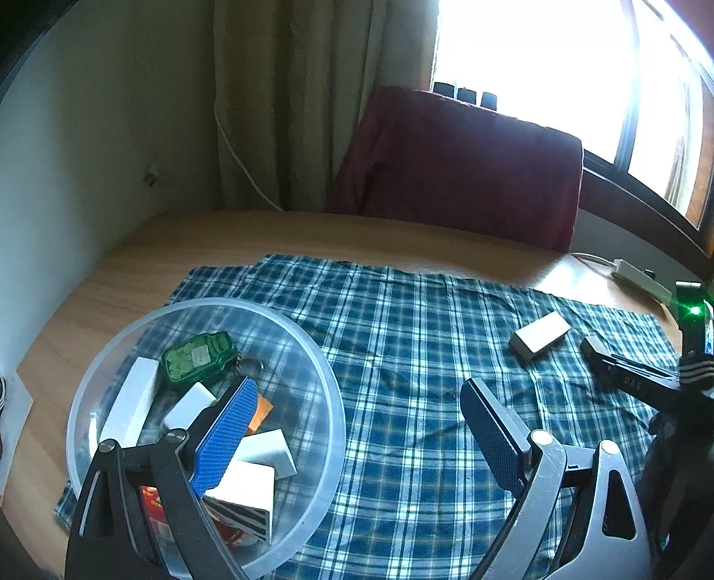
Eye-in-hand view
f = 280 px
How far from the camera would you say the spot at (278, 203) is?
approximately 0.636 m
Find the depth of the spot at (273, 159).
approximately 0.574 m
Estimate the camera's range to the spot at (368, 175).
approximately 0.513 m
